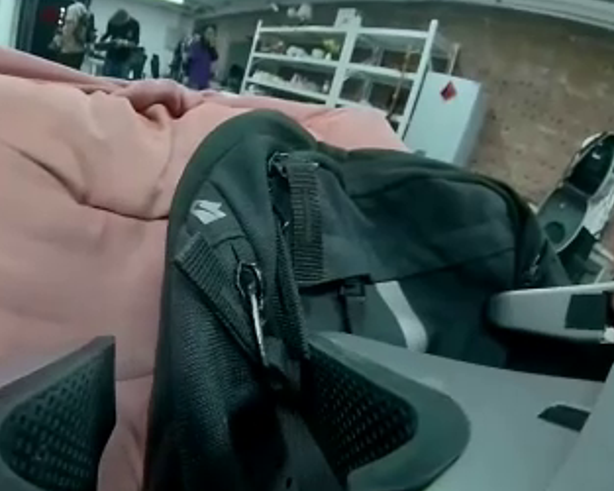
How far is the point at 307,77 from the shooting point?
3861 millimetres

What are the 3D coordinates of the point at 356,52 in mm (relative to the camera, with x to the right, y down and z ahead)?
(806, -2544, 3634)

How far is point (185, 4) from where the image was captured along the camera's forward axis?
4.090 meters

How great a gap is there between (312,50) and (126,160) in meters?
4.557

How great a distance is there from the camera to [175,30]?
169.31 inches

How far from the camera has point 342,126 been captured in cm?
34.9

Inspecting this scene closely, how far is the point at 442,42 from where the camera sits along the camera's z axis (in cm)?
272.6

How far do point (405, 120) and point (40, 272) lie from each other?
10.463 feet

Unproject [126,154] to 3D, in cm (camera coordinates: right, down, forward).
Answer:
(-11.6, -5.8, 16.2)

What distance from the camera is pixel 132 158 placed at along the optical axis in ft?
0.544

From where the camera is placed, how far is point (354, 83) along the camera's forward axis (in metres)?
3.717

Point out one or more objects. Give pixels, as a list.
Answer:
- black mesh shoulder strap (232, 478)

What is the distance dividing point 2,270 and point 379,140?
1.273 ft

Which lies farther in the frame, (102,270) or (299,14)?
(299,14)

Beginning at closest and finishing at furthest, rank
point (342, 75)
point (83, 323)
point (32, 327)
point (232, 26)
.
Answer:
point (32, 327) < point (83, 323) < point (342, 75) < point (232, 26)

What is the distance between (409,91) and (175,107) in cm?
327.1

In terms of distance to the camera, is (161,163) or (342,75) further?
(342,75)

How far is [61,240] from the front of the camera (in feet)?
0.422
